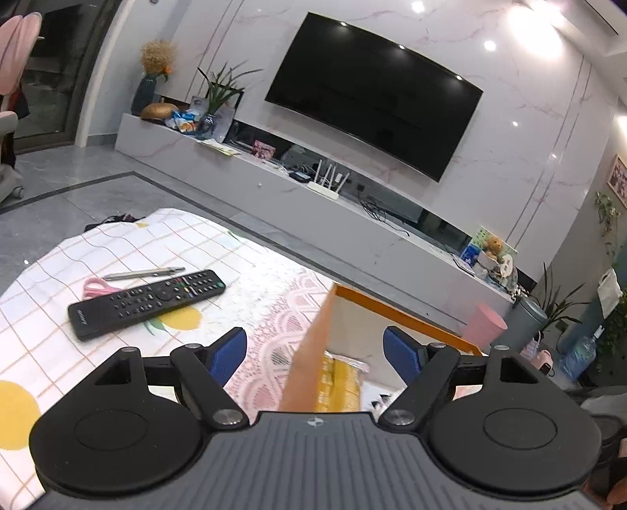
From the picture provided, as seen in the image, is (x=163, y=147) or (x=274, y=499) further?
(x=163, y=147)

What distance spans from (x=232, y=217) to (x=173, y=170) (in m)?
0.617

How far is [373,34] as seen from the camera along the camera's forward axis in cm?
133.8

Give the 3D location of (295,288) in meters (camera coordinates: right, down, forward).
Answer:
(-0.034, 0.042, 0.502)

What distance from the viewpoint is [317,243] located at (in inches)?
68.76

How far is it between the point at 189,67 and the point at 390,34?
143.9 centimetres

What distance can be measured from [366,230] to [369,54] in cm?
108.0

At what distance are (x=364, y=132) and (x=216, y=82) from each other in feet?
3.378

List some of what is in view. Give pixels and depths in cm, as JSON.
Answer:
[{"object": "black remote", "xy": [145, 302], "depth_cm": 30.7}, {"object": "pen", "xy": [145, 273], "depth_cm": 36.0}, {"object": "yellow packet", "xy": [337, 381], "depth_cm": 29.3}]

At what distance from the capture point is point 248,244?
562mm

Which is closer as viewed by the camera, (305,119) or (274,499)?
(274,499)

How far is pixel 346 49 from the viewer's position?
1408 millimetres

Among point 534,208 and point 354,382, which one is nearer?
point 354,382

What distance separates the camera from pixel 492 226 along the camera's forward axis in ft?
5.710

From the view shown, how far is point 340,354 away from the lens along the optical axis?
0.359m

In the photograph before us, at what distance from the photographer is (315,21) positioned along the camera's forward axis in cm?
135.7

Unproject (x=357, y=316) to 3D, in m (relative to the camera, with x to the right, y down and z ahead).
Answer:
(0.049, 0.062, 0.336)

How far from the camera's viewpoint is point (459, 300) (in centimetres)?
171.3
